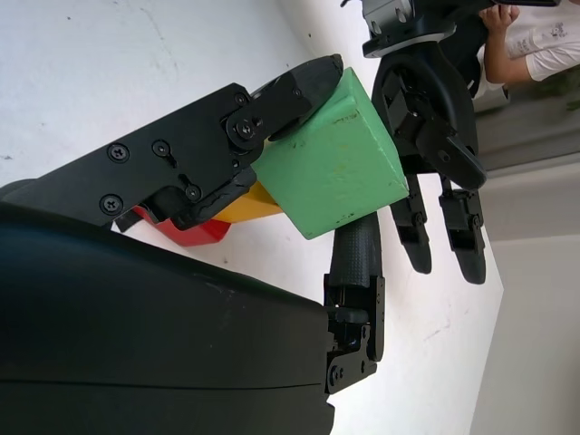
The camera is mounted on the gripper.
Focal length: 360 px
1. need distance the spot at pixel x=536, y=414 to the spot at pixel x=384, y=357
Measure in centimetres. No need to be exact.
Close to 42 cm.
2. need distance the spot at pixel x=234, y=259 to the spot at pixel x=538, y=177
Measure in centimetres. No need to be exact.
Close to 144 cm.
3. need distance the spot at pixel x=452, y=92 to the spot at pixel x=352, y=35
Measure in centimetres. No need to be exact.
Close to 26 cm.
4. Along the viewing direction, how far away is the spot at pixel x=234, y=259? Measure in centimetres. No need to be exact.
It's about 29 cm away.
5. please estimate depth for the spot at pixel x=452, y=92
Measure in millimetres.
Roughly 230 mm from the viewpoint.
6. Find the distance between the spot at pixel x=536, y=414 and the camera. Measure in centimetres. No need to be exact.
Approximately 64 cm.
